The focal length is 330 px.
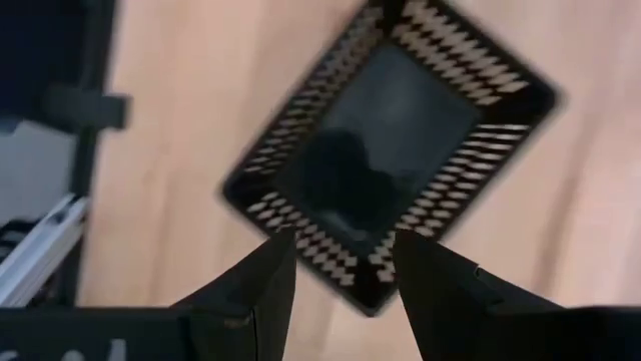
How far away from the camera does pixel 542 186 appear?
0.217 metres

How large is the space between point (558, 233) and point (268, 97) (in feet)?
0.716

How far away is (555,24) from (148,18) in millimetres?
272

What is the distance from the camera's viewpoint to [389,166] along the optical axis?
22.3cm

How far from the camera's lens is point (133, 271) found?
0.802ft

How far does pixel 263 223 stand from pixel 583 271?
0.219m

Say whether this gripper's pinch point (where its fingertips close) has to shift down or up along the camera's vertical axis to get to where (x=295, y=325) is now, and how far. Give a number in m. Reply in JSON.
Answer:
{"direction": "down", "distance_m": 0.085}

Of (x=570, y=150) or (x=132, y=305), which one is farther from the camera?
(x=132, y=305)

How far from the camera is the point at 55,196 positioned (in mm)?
240

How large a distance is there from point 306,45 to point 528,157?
0.167 metres

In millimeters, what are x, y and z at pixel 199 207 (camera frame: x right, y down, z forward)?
(-86, 17, 236)

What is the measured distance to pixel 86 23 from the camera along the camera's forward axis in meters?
0.226

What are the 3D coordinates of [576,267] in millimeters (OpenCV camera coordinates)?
(176, 57, 220)

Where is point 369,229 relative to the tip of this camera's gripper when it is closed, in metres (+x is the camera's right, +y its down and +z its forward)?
(0.025, 0.013, 0.118)

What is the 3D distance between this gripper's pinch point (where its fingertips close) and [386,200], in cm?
12.1

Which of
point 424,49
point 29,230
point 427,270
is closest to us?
point 427,270

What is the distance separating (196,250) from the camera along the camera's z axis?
0.239 meters

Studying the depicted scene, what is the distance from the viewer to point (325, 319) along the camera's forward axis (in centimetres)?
23.6

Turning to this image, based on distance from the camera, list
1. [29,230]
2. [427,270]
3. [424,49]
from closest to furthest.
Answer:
[427,270], [424,49], [29,230]

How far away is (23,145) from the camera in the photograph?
239mm

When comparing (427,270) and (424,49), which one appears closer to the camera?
(427,270)

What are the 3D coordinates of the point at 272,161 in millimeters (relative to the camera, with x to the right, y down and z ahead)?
(-31, -15, 221)

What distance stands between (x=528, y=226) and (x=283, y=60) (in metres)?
0.201

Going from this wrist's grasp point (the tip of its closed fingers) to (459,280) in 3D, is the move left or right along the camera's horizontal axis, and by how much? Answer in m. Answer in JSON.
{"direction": "right", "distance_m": 0.019}

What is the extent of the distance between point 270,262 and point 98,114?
8.59 inches

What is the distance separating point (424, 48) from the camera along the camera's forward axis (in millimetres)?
210

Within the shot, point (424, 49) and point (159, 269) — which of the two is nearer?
point (424, 49)
